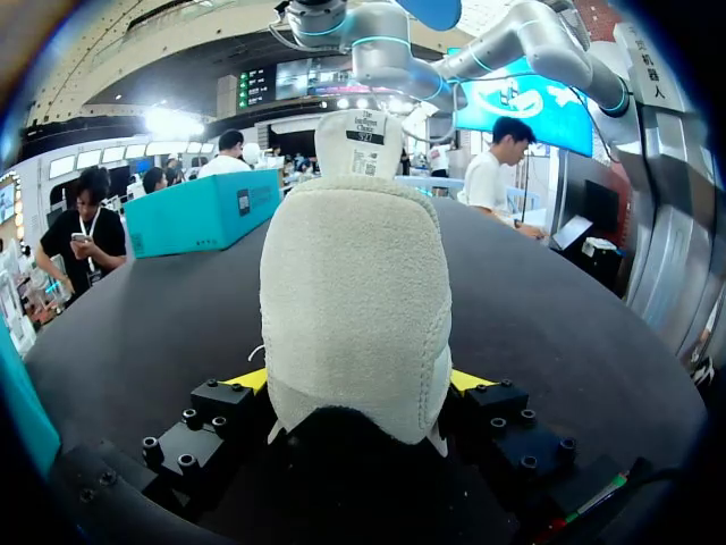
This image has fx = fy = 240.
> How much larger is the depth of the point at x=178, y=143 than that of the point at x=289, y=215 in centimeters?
Close to 402.2 centimetres.
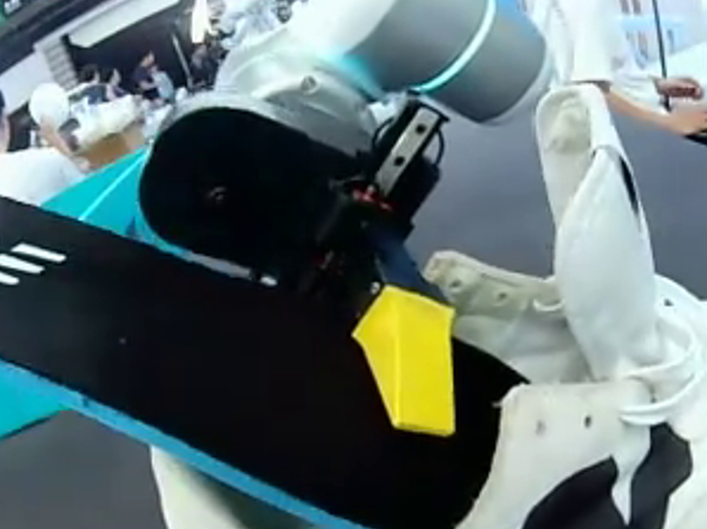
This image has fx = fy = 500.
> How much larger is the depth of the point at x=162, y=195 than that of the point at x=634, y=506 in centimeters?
Close to 6.1 centimetres.
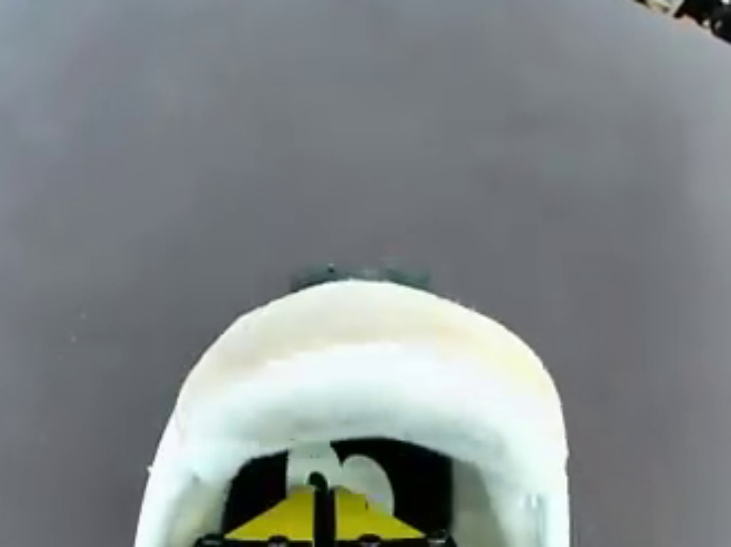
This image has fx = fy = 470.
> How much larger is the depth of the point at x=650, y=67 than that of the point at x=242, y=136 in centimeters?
Close to 5.6 centimetres.
